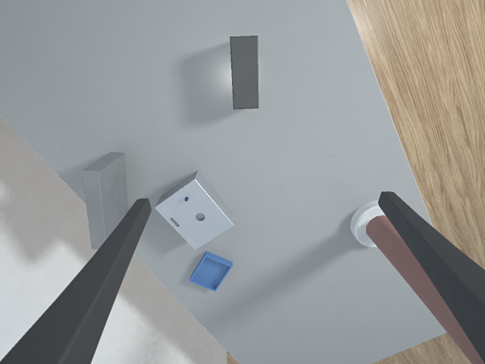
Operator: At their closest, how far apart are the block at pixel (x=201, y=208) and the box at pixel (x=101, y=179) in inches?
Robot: 2.2
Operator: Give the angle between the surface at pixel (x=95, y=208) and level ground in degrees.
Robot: 0
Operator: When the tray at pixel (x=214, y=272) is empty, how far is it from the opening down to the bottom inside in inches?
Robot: 0.4
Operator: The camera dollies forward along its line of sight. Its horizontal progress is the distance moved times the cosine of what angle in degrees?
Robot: 68
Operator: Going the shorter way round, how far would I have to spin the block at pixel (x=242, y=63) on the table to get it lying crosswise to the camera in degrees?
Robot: 88
